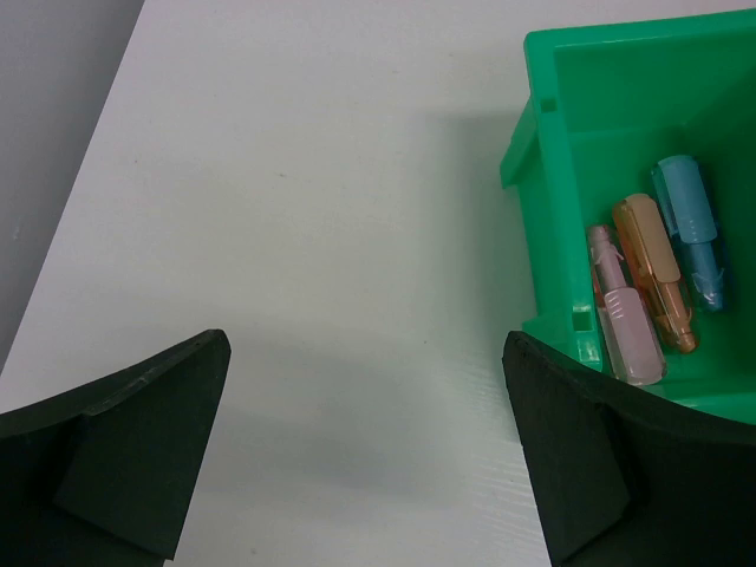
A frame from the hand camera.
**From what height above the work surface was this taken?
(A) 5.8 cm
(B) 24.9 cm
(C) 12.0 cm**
(B)

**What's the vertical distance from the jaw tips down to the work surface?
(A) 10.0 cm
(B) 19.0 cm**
(A)

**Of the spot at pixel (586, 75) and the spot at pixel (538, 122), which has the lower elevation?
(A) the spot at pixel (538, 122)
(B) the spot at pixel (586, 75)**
(B)

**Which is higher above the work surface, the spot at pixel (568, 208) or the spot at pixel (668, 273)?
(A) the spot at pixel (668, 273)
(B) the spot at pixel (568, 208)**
(B)

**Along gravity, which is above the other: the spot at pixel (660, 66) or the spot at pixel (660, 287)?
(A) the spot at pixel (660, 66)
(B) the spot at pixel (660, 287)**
(A)

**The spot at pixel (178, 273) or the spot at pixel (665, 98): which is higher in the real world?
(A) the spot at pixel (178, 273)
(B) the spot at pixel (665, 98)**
(B)

